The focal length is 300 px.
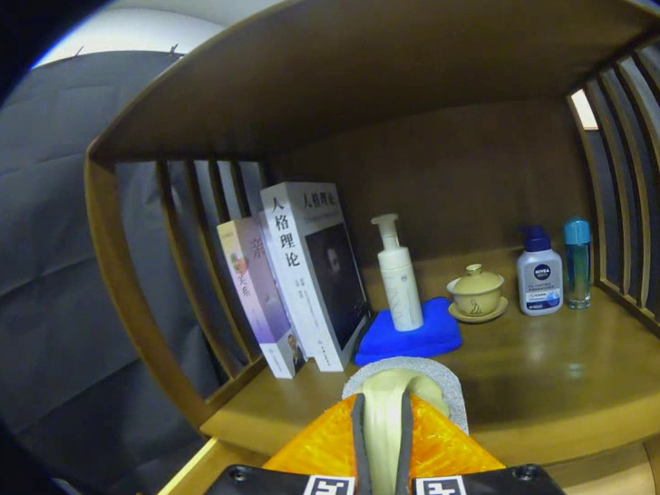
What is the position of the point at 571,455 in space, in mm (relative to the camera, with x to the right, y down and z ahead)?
(162, 167, 102)

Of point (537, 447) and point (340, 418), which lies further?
point (537, 447)

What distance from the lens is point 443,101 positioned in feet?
1.211

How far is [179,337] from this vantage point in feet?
2.585

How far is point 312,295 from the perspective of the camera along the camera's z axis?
0.335 meters

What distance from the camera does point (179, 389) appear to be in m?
0.270

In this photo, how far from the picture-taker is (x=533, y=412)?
167 mm

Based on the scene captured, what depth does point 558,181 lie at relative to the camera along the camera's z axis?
1.137 ft

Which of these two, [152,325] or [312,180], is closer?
[152,325]

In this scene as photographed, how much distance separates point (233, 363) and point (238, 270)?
0.489ft

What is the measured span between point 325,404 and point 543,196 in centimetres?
44.9

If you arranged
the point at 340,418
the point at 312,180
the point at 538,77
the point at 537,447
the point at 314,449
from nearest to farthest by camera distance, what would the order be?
the point at 314,449, the point at 340,418, the point at 537,447, the point at 538,77, the point at 312,180

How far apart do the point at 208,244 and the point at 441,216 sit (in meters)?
0.343

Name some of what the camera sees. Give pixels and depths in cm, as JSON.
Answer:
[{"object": "pale cup", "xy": [393, 394], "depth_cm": 11.5}, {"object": "blue cloth", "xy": [408, 335], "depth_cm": 34.7}, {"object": "table", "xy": [571, 386], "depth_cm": 17.4}]

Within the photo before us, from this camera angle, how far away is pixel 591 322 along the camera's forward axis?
25.4 cm

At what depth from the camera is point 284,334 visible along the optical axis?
1.194ft

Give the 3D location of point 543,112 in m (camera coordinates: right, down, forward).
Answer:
(0.313, -0.261, 0.331)

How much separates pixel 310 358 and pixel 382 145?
391mm
